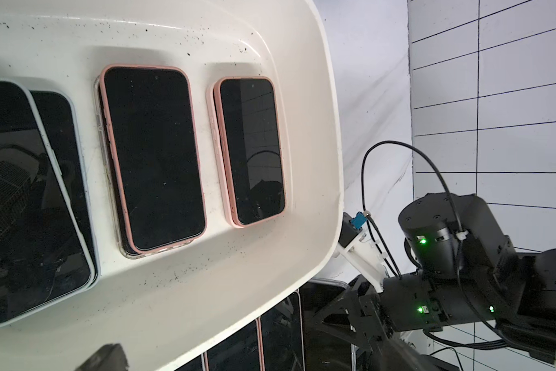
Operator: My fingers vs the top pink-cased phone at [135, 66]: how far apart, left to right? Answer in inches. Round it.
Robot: 3 to the left
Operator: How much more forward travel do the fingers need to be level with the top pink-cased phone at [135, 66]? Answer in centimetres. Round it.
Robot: 18
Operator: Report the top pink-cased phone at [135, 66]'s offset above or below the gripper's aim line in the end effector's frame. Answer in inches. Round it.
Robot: 3 up
